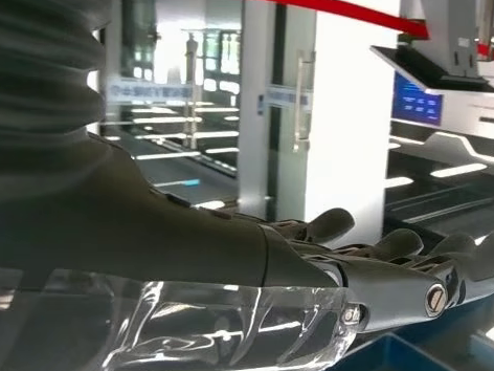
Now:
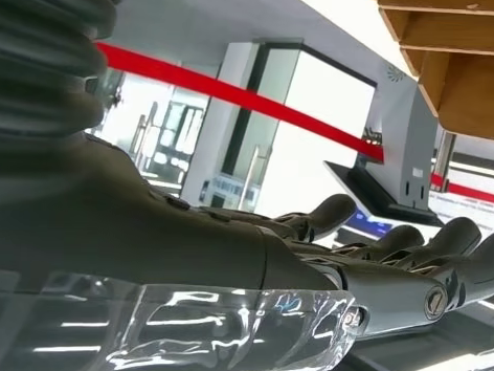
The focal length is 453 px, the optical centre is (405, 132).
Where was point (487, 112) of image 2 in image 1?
out of view
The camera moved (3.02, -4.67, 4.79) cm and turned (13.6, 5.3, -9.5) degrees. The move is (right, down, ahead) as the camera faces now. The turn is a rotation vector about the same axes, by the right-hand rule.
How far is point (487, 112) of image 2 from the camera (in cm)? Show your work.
Same point in image 1: out of view, so can't triangulate
Estimated depth ≈ 23.9 cm
